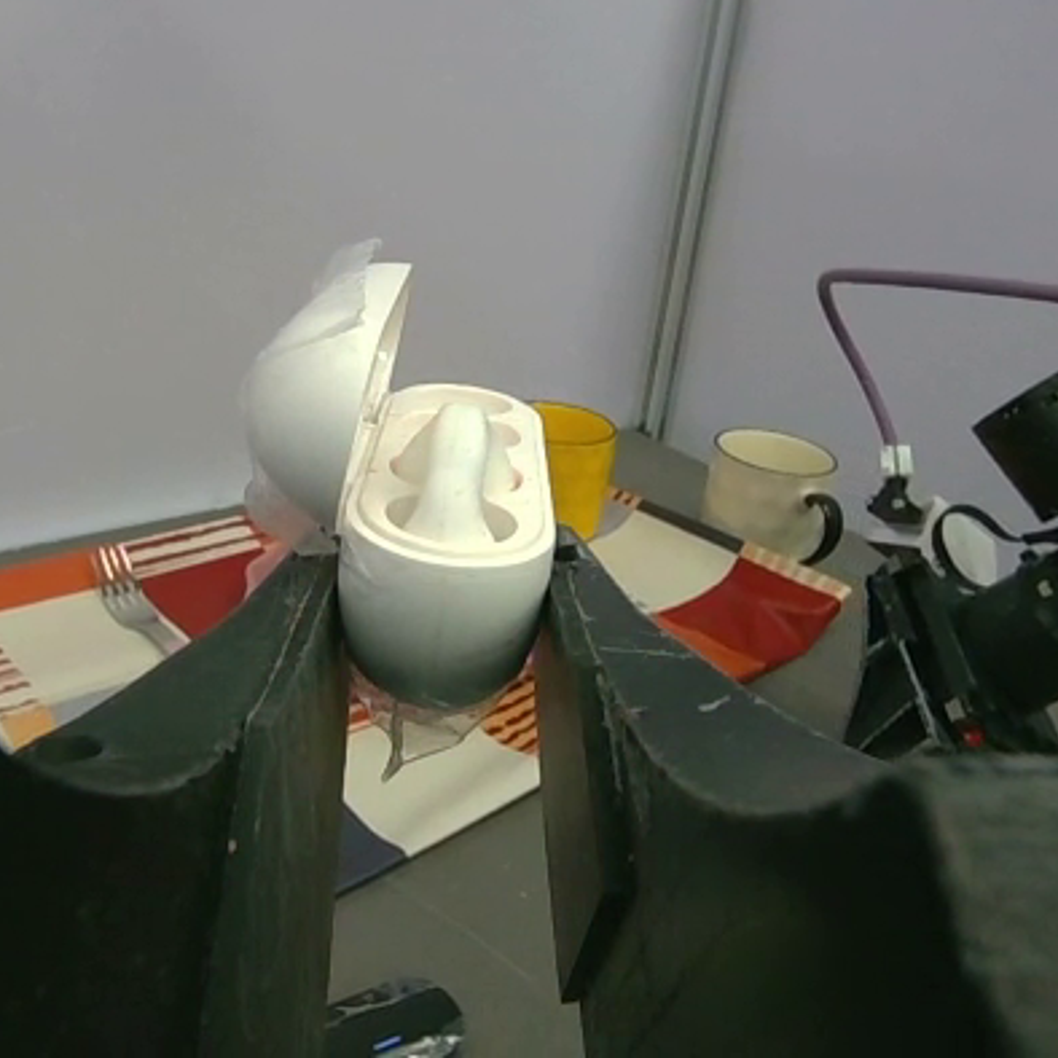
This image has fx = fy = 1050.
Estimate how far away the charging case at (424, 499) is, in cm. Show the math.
Physical span ≈ 5.1 cm
Edge pixels: (316, 295), (516, 672)
Span in pixels = √((516 − 316)² + (672 − 295)²) = 427 px
Depth = focal length × physical span ÷ span in pixels = 1050 × 5.1 ÷ 427 = 12.5 cm
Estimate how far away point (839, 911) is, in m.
0.037
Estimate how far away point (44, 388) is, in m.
0.705
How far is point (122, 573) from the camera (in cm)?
65.8
